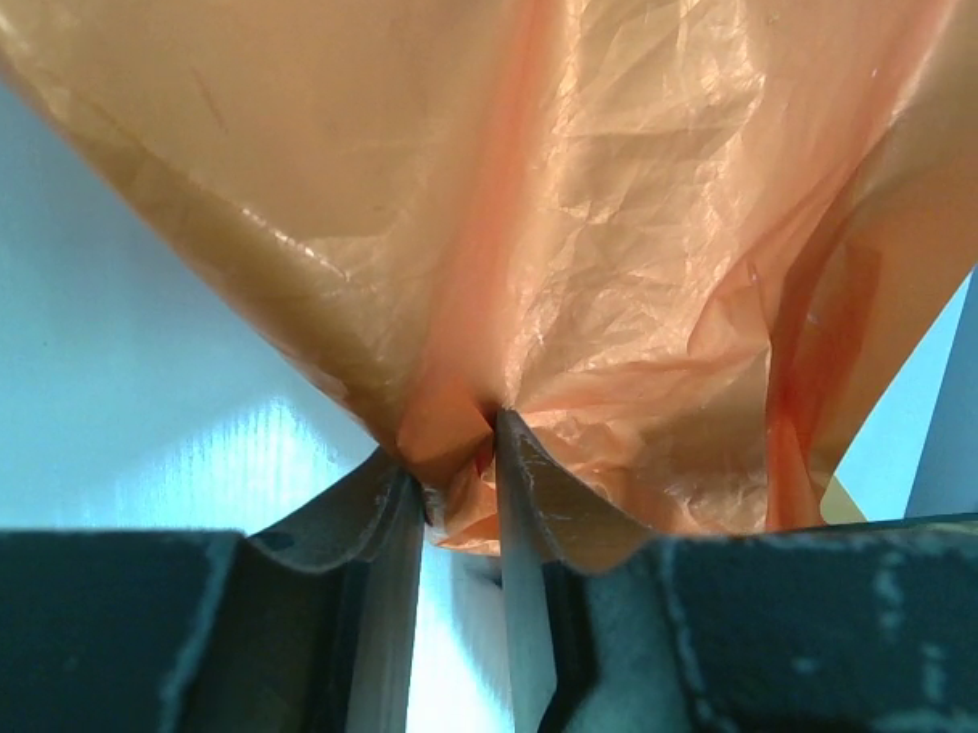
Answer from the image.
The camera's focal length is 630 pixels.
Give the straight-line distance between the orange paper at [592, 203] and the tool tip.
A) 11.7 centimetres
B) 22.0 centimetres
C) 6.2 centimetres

C)

